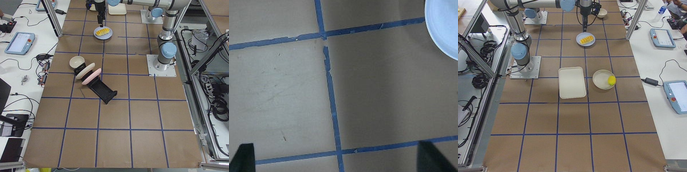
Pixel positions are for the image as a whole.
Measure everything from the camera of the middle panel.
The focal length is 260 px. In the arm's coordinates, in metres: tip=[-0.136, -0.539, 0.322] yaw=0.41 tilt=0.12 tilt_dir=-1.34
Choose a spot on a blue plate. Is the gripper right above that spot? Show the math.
Blue plate: at (449, 29)
Going straight down, the gripper lands at: (323, 45)
Error right in the image ≈ 0.219 m
Error up in the image ≈ 0.028 m
Image right, in the arm's axes = (cos(yaw), sin(yaw)) = (cos(0.41), sin(0.41)) = (0.917, 0.399)
Image up, in the arm's axes = (-sin(yaw), cos(yaw)) = (-0.399, 0.917)
Move = error right × image right + error up × image up = 0.219 × (0.917, 0.399) + 0.028 × (-0.399, 0.917) = (0.190, 0.113) m
Goal = tip + move = (-0.136, -0.539) + (0.190, 0.113) = (0.054, -0.426) m
Length of the move = √(0.190² + 0.113²) = 0.221 m
Lined up (within 0.02 m)? 0.221 ≥ 0.02, so no
